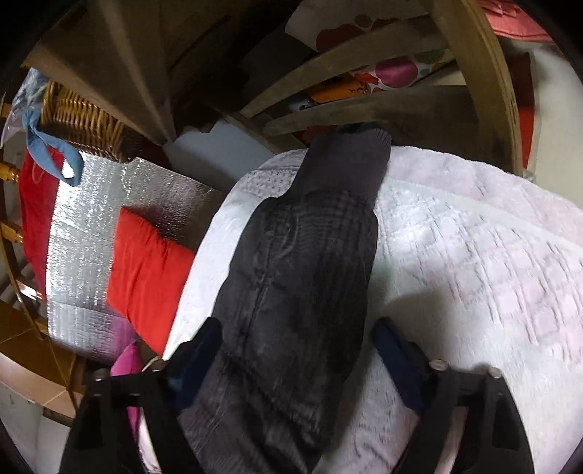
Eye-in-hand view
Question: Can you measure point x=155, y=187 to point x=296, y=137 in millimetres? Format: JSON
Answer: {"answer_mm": 526}

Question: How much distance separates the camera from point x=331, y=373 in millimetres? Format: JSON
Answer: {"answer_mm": 108}

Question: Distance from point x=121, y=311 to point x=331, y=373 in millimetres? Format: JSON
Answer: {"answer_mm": 865}

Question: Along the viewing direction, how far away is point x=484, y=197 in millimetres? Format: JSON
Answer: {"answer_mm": 98}

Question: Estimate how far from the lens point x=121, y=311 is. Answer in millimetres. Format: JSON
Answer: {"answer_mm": 634}

